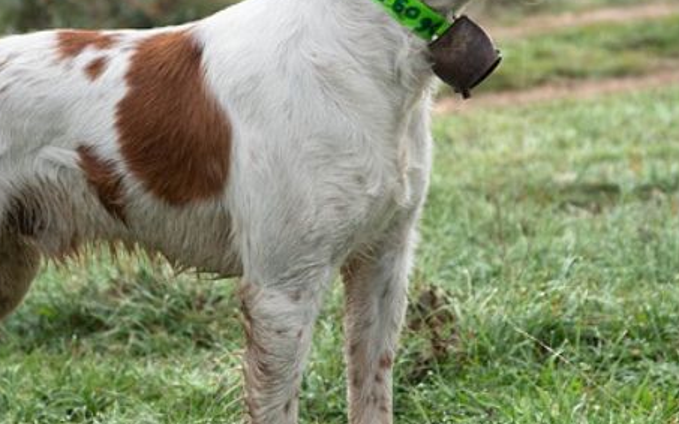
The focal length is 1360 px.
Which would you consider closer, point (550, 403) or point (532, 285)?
point (550, 403)

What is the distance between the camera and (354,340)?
3.83 m

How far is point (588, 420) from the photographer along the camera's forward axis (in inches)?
146

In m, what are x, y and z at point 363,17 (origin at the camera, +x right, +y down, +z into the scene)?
(0.06, -0.50, 3.47)

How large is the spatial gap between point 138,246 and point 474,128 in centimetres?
450

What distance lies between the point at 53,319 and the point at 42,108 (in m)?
1.72

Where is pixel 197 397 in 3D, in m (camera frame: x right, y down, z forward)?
(-0.46, 0.59, 4.35)

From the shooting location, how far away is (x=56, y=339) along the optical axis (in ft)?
16.5

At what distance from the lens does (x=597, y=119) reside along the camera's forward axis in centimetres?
807

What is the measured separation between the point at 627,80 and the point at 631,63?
1.06 feet

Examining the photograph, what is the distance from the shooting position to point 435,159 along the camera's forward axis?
23.8 feet

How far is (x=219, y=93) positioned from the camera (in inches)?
137

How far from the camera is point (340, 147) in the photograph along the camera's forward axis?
3.36m

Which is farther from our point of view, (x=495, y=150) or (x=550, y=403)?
(x=495, y=150)

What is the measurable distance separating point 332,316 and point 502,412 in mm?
1101

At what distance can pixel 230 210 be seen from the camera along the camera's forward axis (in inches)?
138

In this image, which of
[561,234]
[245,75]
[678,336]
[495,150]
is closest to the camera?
[245,75]

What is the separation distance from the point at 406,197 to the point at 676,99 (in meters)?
5.36

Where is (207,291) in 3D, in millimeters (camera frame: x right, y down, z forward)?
(-495, 298, 5085)

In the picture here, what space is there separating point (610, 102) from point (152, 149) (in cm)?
559

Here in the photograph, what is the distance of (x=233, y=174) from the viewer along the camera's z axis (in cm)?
347

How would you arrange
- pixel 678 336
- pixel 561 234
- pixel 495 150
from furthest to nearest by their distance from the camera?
pixel 495 150 > pixel 561 234 > pixel 678 336

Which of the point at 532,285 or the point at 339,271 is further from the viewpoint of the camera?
the point at 532,285
